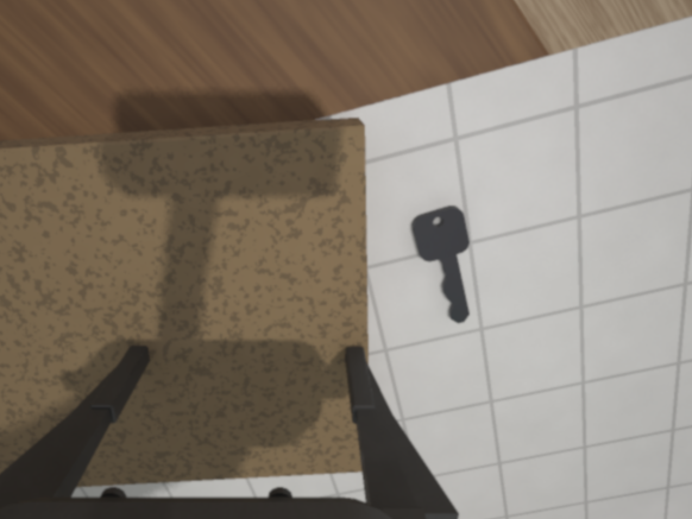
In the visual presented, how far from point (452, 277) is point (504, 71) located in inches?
2.98

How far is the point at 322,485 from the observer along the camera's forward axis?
220 millimetres

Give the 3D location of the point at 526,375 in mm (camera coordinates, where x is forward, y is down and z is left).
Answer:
(198, 51, -79)

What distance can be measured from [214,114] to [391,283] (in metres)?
0.093

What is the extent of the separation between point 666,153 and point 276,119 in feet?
0.456

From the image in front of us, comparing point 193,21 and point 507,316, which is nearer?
point 193,21

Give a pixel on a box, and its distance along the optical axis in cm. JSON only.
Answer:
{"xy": [120, 270], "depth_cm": 13.7}

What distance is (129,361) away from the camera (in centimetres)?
14.2

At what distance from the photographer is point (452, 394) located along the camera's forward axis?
200mm

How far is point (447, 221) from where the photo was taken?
15.8 centimetres

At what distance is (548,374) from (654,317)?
0.159 ft

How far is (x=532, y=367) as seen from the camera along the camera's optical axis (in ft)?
0.643

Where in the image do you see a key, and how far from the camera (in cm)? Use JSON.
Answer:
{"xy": [445, 251], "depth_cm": 16.3}

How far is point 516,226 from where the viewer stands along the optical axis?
6.49 inches

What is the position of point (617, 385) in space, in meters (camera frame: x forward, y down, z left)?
(0.204, 0.056, -0.122)

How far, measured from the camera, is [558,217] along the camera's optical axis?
0.165 metres

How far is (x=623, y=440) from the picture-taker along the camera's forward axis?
0.722 feet
